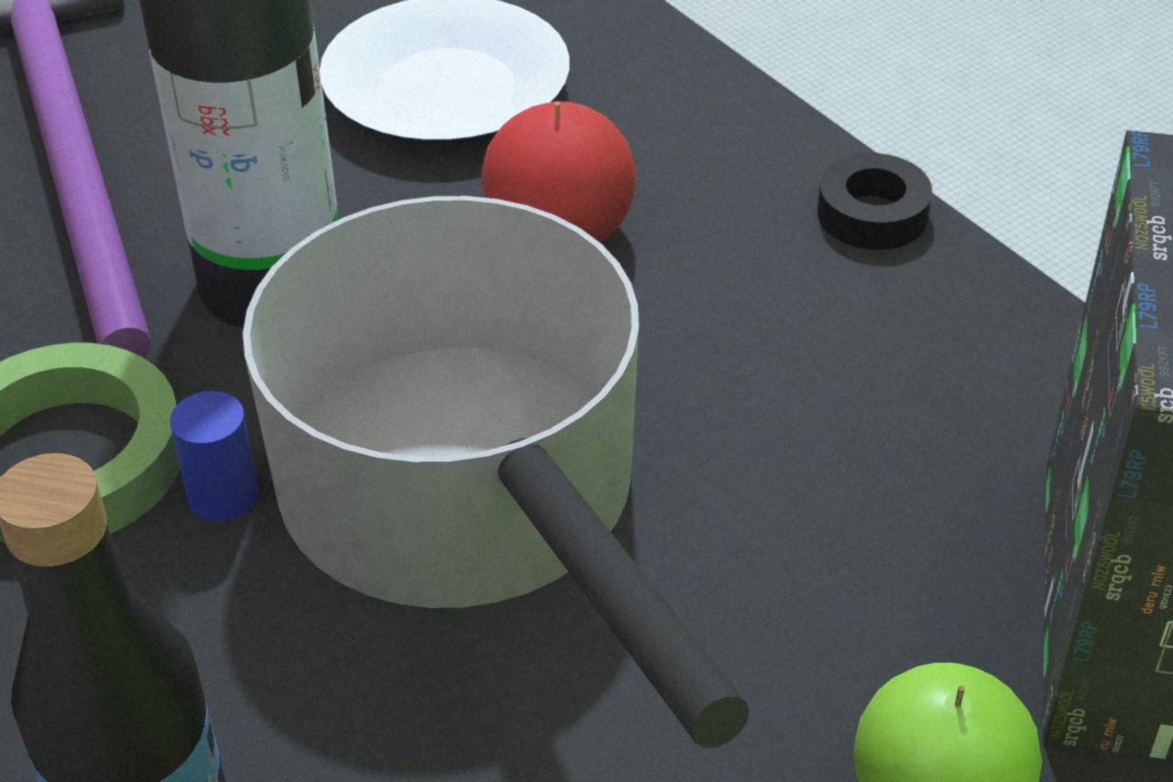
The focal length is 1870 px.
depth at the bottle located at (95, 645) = 0.580 m.
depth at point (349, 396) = 0.903 m.
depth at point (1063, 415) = 0.829 m.
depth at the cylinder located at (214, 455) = 0.822 m.
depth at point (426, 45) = 1.114 m.
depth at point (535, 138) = 0.938 m.
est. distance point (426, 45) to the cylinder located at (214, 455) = 0.380 m.
